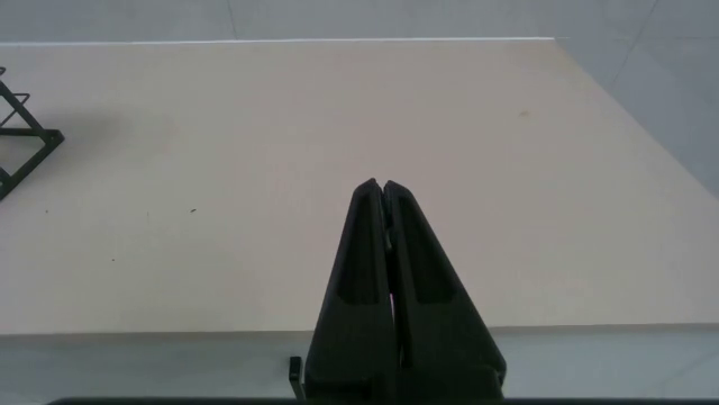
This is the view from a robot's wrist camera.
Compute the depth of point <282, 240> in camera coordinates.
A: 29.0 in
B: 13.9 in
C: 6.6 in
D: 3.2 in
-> B
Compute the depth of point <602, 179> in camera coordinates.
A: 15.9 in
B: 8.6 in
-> A
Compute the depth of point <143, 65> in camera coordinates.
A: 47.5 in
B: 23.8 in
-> B
